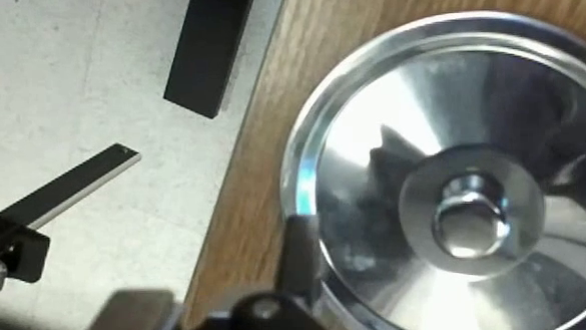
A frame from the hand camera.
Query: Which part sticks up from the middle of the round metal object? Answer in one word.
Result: Knob
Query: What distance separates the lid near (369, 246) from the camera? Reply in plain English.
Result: As far as I can tell, the lid near (369, 246) is 19 cm from the camera.
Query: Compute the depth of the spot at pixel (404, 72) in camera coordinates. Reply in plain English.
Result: The estimated depth of the spot at pixel (404, 72) from the camera is 17 cm.
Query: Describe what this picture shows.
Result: A shiny round metal lid with a central knob sits on a brown wood-grain surface, with a pale floor and dark bar-shaped objects to the left and parts of a gripper at the bottom edge.
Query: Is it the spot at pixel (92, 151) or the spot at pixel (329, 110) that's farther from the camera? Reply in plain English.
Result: In this photo, of the spot at pixel (92, 151) and the spot at pixel (329, 110), the more distant one is the spot at pixel (92, 151).
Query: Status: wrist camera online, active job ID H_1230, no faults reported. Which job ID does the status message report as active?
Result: H_1230
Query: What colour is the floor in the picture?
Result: The floor is a pale greyish white.
